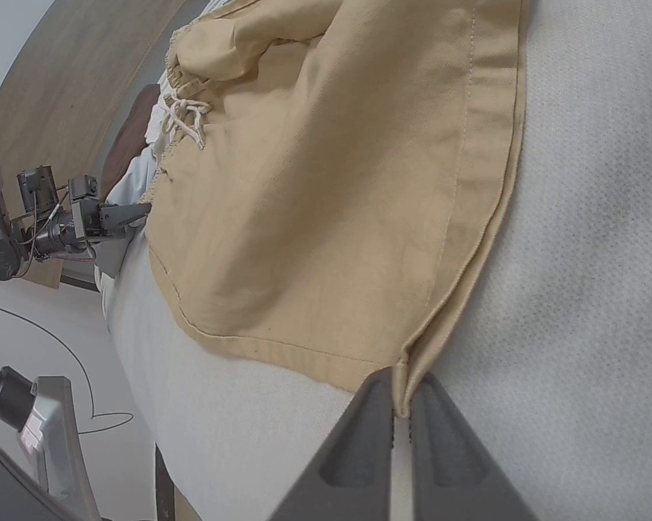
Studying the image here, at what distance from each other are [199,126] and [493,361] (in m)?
0.362

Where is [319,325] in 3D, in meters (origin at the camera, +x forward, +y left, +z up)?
(0.137, 0.003, -0.029)

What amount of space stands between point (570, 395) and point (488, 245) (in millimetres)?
53

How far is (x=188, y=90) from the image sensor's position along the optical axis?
32.1cm

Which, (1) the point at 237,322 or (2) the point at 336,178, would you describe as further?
(1) the point at 237,322

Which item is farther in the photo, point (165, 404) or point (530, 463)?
point (165, 404)

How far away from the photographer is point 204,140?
0.310 meters

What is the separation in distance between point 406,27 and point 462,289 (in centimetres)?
10.2

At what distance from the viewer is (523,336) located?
0.248ft

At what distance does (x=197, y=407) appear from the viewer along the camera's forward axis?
213 millimetres

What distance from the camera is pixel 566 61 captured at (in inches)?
2.80

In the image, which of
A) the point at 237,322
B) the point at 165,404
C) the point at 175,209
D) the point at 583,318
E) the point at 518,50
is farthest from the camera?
the point at 175,209

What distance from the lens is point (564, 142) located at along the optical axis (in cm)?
7.1

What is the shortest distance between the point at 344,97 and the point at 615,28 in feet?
0.369

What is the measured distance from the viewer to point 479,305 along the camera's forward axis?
8.7 cm

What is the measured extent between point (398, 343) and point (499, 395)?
3.8 centimetres

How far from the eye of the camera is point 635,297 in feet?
0.173

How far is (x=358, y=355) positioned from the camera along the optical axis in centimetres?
11.8

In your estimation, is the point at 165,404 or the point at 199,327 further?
the point at 165,404

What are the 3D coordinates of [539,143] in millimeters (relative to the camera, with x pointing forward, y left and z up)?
(78, -71, 39)

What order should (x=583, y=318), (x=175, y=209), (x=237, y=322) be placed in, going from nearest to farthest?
1. (x=583, y=318)
2. (x=237, y=322)
3. (x=175, y=209)

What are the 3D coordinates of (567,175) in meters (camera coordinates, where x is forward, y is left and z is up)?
(0.070, -0.074, 0.025)

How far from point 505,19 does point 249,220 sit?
14.1 centimetres
